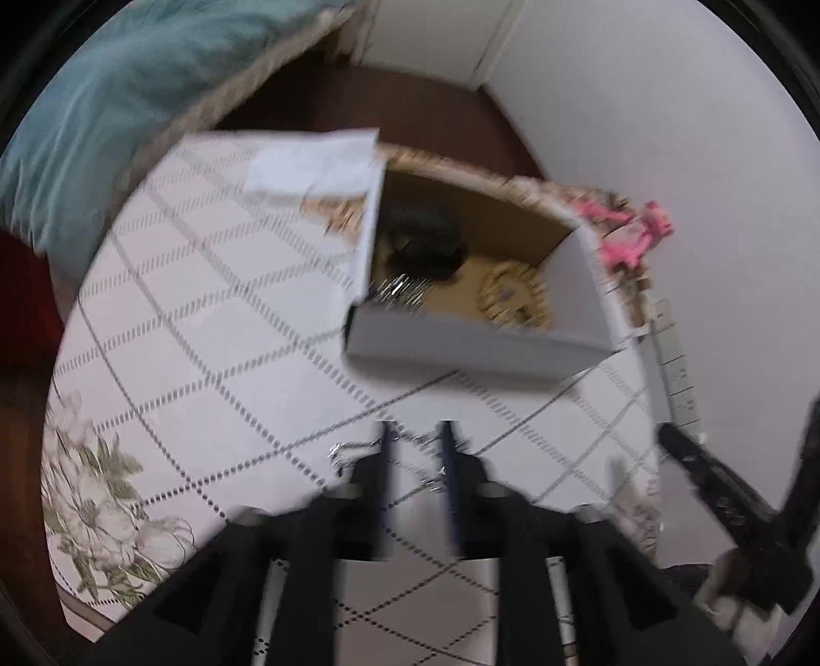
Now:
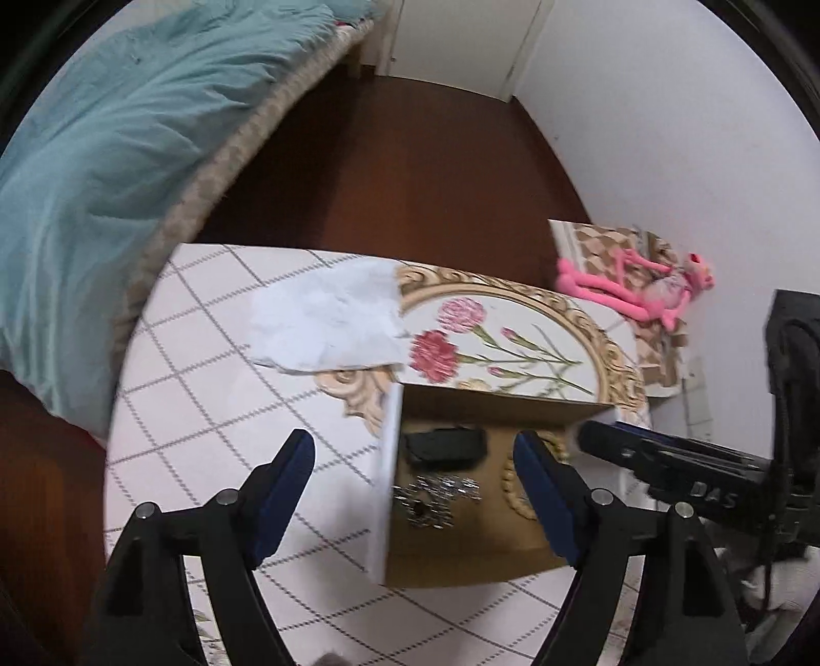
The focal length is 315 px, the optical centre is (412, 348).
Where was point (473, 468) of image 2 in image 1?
[448, 285]
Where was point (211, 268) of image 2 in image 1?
[212, 148]
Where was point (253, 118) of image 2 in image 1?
[250, 67]
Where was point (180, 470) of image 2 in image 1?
[152, 287]
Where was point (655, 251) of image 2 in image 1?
[615, 207]
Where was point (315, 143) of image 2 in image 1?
[292, 118]
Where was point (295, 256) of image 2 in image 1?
[289, 136]
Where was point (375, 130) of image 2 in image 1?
[348, 108]
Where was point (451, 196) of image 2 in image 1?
hidden
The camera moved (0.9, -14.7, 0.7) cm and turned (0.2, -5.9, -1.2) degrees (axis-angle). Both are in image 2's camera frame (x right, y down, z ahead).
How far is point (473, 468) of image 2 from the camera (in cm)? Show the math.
In image 1: (448, 285)
Lens distortion: too large to triangulate
Depth ≈ 23.8 cm
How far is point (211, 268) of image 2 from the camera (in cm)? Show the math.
In image 1: (212, 148)
Lens distortion: too large to triangulate
Depth ≈ 26.0 cm
